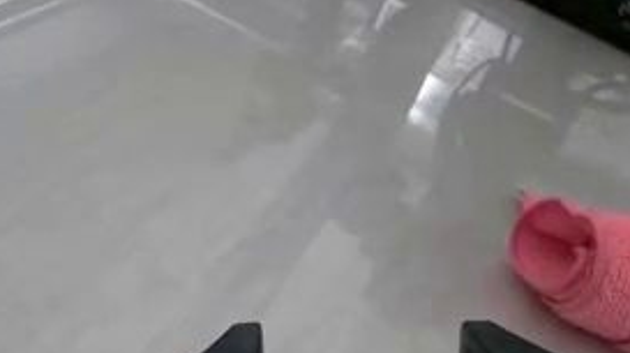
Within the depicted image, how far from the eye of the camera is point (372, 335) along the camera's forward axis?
0.905ft

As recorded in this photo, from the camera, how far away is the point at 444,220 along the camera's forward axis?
35.9 cm

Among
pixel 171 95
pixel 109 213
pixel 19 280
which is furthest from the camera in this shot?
pixel 171 95

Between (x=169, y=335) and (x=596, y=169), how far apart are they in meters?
0.320

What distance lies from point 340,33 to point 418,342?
0.254 m

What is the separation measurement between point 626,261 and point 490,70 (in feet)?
0.896

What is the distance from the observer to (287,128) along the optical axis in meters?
0.372

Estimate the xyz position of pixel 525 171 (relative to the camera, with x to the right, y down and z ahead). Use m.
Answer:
(0.118, -0.002, 0.428)

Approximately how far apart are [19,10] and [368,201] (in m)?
0.195

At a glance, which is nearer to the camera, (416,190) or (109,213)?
(109,213)

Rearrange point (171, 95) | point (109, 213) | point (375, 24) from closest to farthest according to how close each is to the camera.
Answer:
point (109, 213) < point (171, 95) < point (375, 24)

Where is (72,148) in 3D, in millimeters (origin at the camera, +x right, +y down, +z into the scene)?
(-97, -11, 298)

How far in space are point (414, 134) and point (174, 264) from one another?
19.0 centimetres

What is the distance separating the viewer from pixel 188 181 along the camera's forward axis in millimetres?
309

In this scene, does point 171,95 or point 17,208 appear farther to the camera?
point 171,95

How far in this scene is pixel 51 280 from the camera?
0.787 ft

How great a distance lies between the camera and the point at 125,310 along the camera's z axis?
0.241 meters

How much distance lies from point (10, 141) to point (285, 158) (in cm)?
12.2

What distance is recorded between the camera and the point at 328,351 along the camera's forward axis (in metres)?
0.261

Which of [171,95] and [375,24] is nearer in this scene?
[171,95]

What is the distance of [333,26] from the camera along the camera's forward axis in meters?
0.489

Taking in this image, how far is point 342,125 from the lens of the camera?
39.5cm

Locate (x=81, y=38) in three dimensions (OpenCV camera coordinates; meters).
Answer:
(-0.115, -0.068, 0.370)
